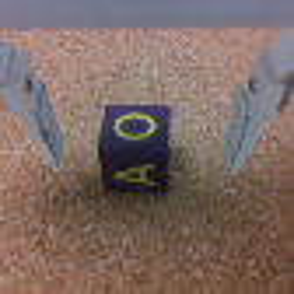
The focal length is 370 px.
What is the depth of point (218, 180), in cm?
20.8
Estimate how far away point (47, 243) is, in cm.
18.2
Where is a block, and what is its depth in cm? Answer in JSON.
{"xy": [134, 152], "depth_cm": 17.9}
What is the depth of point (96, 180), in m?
0.21
